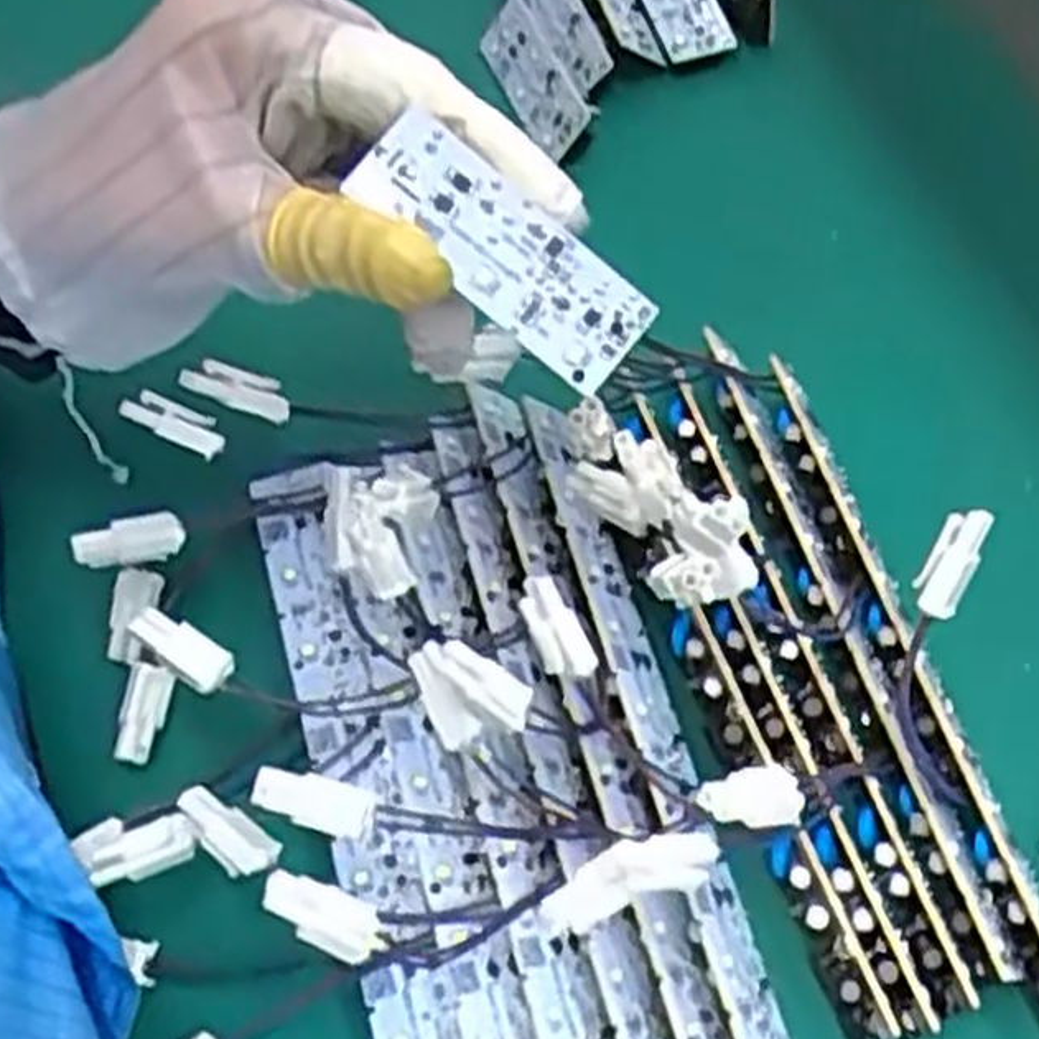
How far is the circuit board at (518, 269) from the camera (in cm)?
26.9
